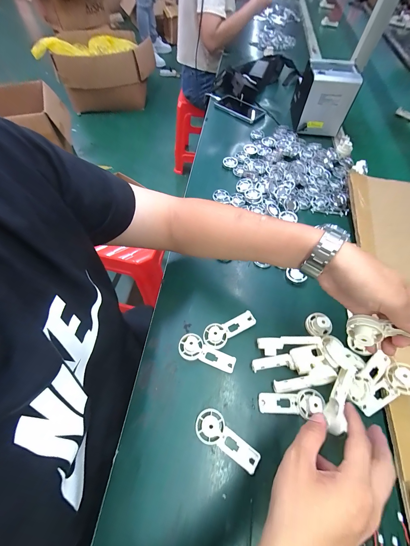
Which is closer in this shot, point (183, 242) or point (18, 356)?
point (18, 356)

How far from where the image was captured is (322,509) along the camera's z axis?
19.3 centimetres

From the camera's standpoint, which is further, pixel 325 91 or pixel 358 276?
pixel 325 91

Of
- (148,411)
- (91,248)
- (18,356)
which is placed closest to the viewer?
(18,356)

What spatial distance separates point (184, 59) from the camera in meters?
1.13

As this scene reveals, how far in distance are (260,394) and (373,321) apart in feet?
0.61

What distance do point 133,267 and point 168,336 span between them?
0.43 metres

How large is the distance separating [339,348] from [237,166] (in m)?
0.49

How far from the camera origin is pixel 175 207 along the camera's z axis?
0.35 metres

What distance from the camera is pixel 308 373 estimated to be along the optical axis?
13.43 inches

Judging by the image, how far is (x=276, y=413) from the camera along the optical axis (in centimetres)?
33.6

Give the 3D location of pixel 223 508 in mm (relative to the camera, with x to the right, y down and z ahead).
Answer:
(23, 292, 287)

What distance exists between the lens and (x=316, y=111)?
26.43 inches

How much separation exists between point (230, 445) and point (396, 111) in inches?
46.60

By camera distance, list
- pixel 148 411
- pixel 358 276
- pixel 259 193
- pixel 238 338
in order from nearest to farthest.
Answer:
pixel 358 276
pixel 148 411
pixel 238 338
pixel 259 193

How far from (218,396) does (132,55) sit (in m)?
2.45

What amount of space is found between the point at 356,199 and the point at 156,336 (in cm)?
51.4

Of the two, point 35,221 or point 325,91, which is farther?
point 325,91

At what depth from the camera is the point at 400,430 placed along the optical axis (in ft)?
1.04

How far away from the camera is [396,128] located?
87.7cm

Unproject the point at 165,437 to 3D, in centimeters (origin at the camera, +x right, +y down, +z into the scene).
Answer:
(-5.5, 23.1, 32.3)

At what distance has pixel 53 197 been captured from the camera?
22.6cm

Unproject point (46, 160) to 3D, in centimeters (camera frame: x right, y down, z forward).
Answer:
(-15.7, -11.2, 23.0)
